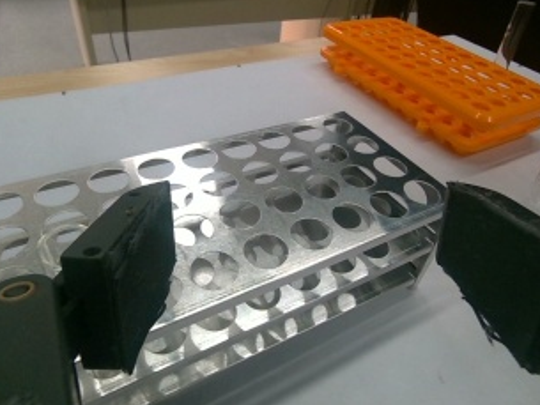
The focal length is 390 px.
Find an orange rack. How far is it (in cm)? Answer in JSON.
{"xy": [466, 101], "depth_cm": 34.0}
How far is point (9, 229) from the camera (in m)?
0.157
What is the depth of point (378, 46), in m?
0.427
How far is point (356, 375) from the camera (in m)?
0.199
